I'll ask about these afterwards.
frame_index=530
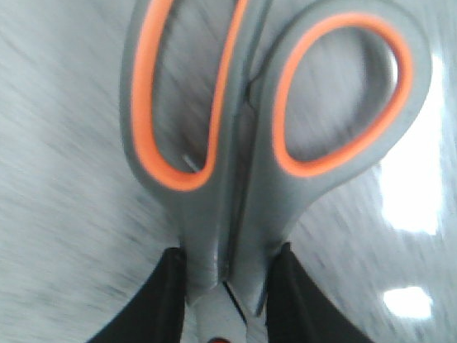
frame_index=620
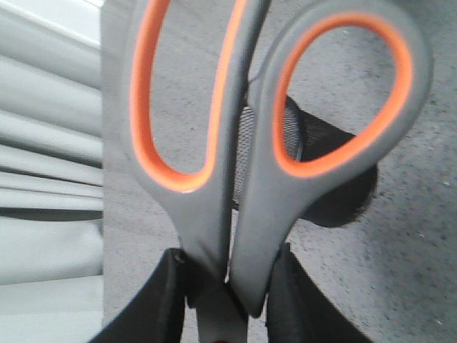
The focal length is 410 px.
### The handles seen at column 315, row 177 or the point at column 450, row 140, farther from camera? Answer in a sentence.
Between the handles seen at column 315, row 177 and the point at column 450, row 140, the greater distance from the camera belongs to the point at column 450, row 140.

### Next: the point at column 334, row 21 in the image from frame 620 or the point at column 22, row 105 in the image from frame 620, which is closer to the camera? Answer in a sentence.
Of the point at column 334, row 21 in the image from frame 620 and the point at column 22, row 105 in the image from frame 620, the one in front from the camera's view is the point at column 334, row 21 in the image from frame 620.

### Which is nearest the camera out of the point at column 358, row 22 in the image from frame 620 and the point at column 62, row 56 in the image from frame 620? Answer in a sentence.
Between the point at column 358, row 22 in the image from frame 620 and the point at column 62, row 56 in the image from frame 620, the lens is nearest to the point at column 358, row 22 in the image from frame 620.

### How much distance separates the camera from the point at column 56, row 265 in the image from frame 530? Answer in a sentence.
The camera's distance to the point at column 56, row 265 in the image from frame 530 comes out to 165 mm.

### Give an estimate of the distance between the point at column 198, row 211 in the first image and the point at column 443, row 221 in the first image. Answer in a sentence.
The direct distance between the point at column 198, row 211 in the first image and the point at column 443, row 221 in the first image works out to 79 mm.

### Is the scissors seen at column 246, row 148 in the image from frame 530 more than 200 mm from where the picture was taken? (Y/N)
N

